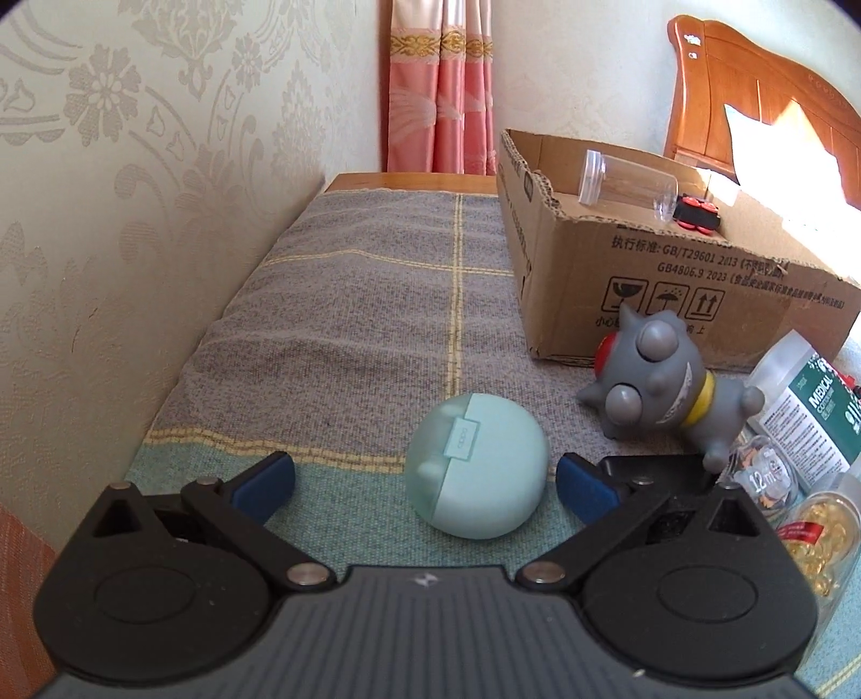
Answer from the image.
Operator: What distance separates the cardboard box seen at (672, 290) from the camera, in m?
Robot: approx. 0.160 meters
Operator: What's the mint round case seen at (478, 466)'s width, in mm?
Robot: approx. 50 millimeters
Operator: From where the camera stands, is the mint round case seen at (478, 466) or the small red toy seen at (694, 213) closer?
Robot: the mint round case
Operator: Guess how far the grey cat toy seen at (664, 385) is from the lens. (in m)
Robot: approx. 0.131 meters
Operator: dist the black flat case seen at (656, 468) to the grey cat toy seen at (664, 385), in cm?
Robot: approx. 3.7 centimeters
